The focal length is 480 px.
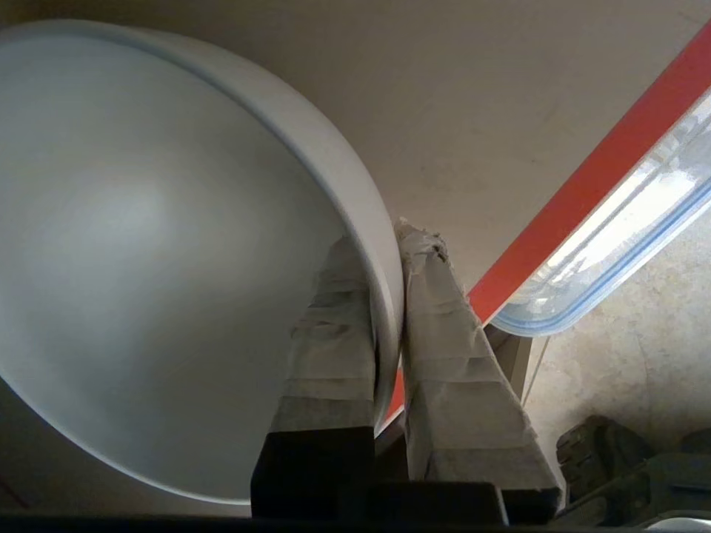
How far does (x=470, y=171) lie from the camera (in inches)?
4.65

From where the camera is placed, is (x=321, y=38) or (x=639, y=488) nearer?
(x=321, y=38)

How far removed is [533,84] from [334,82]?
0.156 ft

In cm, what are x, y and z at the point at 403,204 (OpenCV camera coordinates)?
(1.3, -1.7, 12.7)

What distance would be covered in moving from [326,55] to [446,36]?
0.030 meters

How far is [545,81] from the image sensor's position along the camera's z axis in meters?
0.105

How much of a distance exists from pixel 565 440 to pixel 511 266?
0.608 metres

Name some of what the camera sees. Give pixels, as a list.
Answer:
- dish (112, 244)

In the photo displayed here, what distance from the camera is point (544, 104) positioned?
0.107 m

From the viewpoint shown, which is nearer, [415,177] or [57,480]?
[415,177]

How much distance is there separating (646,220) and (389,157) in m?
0.226

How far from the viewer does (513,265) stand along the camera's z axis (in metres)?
0.125

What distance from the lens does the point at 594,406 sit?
65.1 centimetres

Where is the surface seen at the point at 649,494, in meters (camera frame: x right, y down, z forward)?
(0.270, 0.210, 0.435)

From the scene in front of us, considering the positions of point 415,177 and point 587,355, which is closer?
point 415,177

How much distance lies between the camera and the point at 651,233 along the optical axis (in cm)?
28.1

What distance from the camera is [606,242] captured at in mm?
294

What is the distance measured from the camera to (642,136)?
10.4 cm
